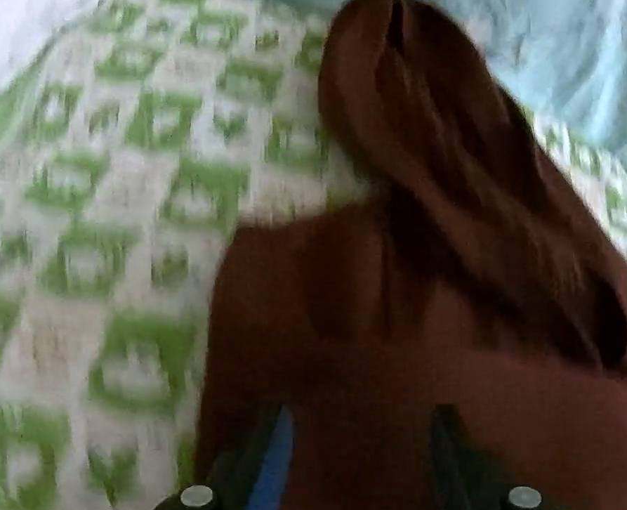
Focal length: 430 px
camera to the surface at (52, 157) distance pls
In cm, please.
About 21.6 cm
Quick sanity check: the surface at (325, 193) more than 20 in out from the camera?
No
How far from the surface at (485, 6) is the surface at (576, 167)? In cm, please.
About 15.9 cm
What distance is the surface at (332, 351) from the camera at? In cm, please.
About 15.7 cm
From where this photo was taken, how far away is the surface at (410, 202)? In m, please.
About 0.219 m
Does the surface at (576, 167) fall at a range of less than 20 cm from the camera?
No
